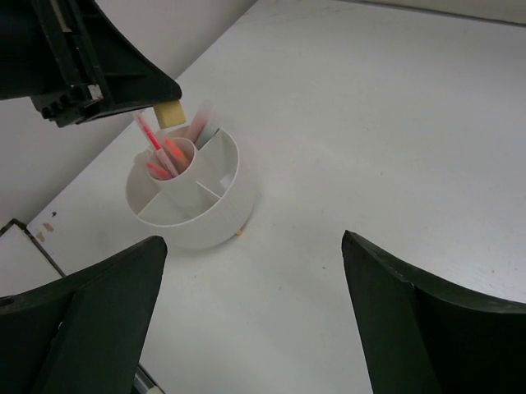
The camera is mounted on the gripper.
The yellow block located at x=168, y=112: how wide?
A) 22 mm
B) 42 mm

A

